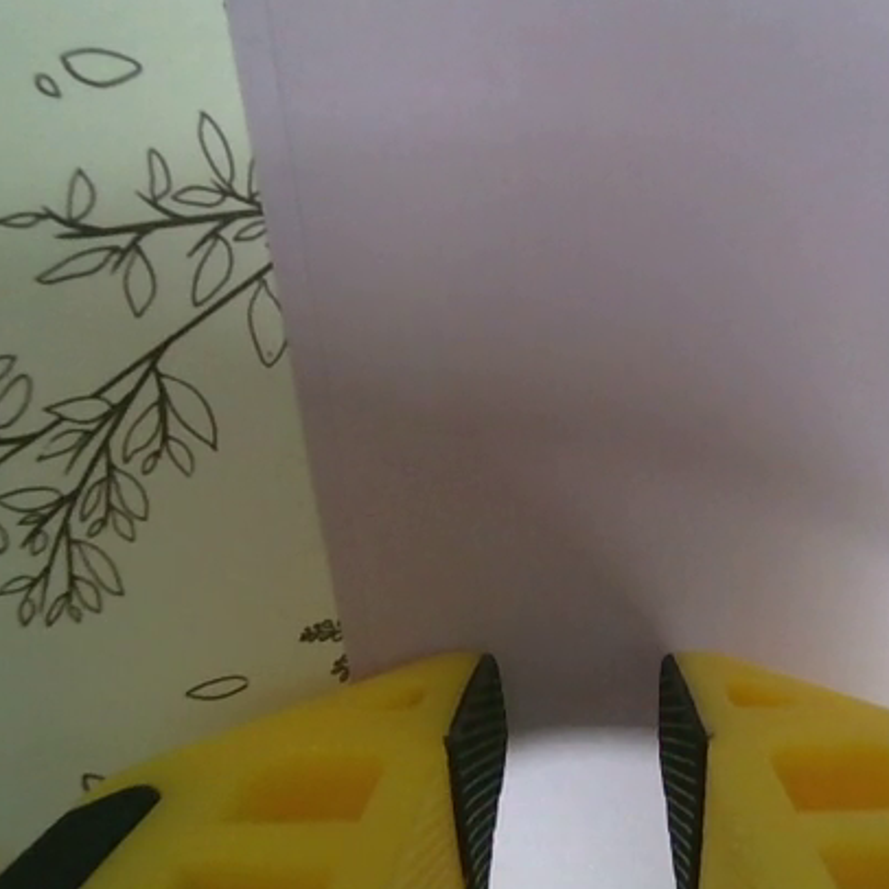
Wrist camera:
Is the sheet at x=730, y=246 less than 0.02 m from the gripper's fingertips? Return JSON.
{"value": false}
